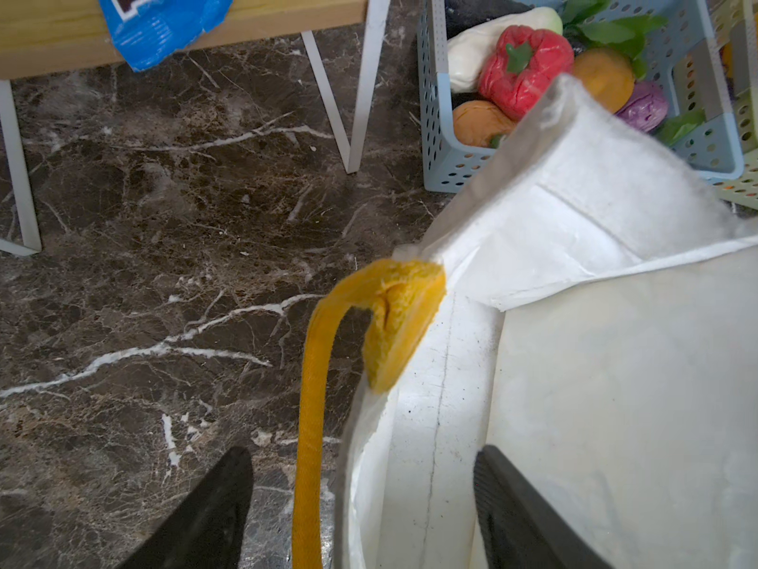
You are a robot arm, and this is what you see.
Input: how far forward along the gripper's axis is the purple round vegetable @ x=645, y=109 relative to the finger tips
Round it.
Output: 31 cm
Input: Is the purple round vegetable @ x=645, y=109 rightward of where the gripper currently is?
Output: Yes
Input: what's the side-to-side gap from the fingers to the yellow strap @ x=399, y=289
Round it.
Output: Right 1 cm
